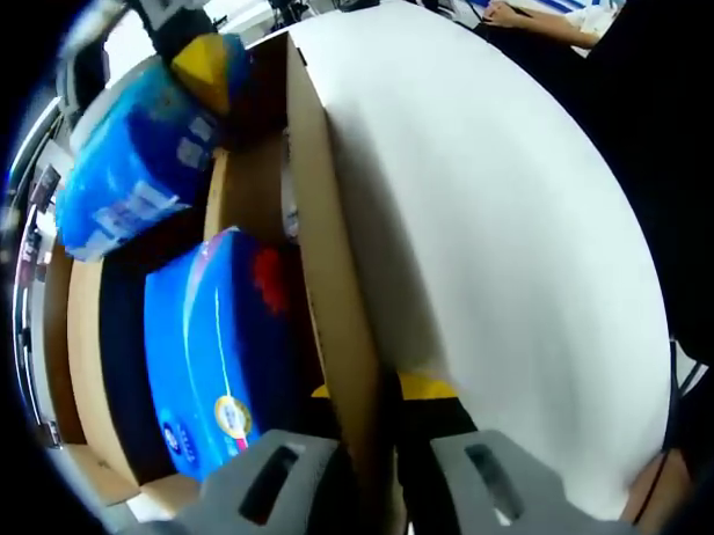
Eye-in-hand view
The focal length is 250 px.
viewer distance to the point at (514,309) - 4.7 in
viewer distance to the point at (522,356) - 4.3 in
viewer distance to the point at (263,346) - 4.4 in
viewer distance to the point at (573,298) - 4.3 in
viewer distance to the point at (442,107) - 6.7 in
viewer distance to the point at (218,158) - 8.5 in
